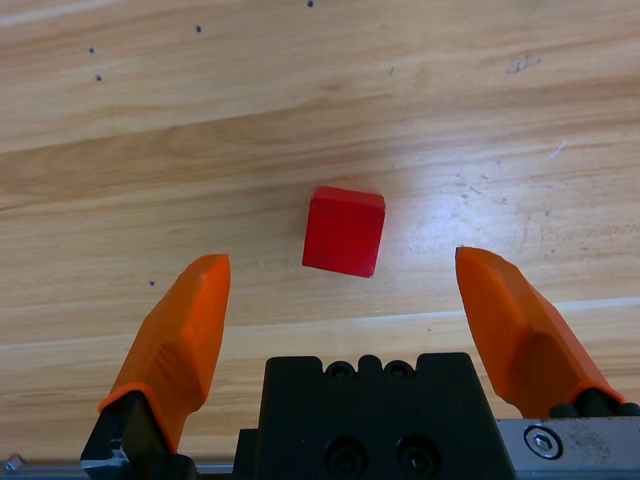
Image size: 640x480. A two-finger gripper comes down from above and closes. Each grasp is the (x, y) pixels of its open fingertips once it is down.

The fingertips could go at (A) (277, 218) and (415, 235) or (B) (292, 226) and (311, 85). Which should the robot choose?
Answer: A

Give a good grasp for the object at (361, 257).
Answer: [[294, 217], [397, 235]]

